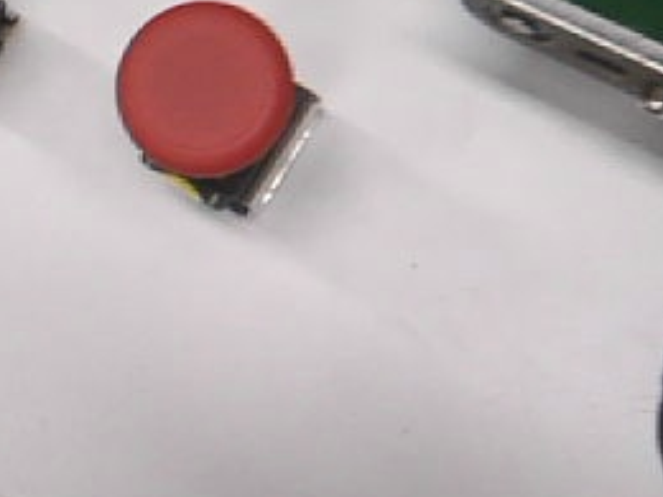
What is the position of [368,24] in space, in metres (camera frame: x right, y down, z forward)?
(0.010, -0.061, 0.335)

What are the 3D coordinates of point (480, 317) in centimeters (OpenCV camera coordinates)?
(3.8, 1.7, 32.6)

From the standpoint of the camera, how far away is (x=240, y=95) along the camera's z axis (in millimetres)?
259

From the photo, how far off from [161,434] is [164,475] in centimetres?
1.0

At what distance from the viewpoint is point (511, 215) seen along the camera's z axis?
1.078 ft

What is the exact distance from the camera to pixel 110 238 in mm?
333

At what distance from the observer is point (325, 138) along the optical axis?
1.091ft

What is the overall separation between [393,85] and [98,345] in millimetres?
104

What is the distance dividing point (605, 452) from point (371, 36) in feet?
0.398

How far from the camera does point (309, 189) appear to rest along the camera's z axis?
331mm

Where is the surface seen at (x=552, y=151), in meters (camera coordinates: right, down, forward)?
(0.057, -0.025, 0.330)

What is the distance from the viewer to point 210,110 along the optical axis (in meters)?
0.259

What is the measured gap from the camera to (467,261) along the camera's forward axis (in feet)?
1.076

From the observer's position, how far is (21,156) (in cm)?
33.7

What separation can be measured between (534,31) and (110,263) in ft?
0.424

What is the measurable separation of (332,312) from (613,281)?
7.2 cm

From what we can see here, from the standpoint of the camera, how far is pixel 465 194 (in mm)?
330
